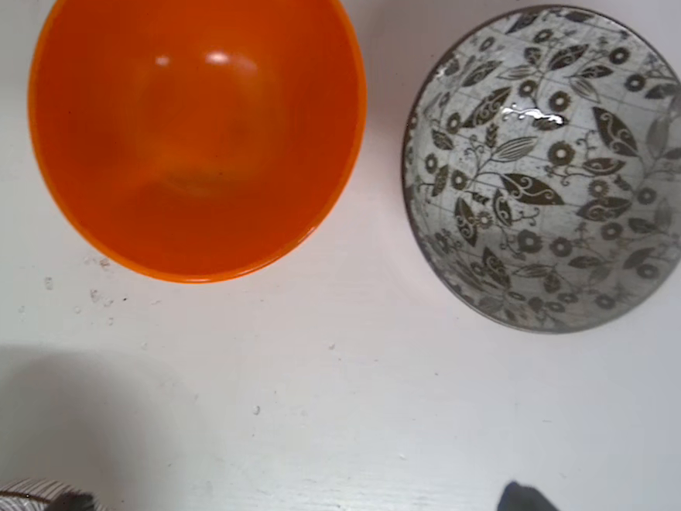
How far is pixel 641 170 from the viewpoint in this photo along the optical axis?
21.9cm

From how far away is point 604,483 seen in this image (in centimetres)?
27.4

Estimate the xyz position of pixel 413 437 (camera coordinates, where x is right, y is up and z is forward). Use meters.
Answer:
(0.034, -0.082, 0.262)

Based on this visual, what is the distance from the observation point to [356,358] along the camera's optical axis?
25.6cm

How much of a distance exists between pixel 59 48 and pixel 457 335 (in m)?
0.205

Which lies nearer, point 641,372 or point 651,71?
point 651,71

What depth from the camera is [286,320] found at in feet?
0.825

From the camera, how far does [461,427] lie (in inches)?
10.40

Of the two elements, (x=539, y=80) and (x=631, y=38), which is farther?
(x=539, y=80)

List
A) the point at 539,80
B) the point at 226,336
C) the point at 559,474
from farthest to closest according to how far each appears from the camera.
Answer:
the point at 559,474, the point at 226,336, the point at 539,80

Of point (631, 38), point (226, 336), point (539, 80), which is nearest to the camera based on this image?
point (631, 38)

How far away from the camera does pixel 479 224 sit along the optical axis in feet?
0.799

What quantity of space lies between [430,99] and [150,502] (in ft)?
0.702

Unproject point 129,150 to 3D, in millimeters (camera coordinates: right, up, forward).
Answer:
(-85, 39, 200)

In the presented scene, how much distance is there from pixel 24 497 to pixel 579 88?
0.867 ft

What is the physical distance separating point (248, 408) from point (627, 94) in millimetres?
207

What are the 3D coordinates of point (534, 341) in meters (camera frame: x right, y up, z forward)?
(0.093, -0.038, 0.265)

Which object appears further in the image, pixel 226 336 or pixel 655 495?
pixel 655 495

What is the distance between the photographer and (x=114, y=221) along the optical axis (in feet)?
0.586

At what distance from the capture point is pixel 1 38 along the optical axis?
0.750ft

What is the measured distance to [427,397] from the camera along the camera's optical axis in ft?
0.858

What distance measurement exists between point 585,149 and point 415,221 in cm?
9.5

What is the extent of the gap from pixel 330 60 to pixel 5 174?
0.165 metres
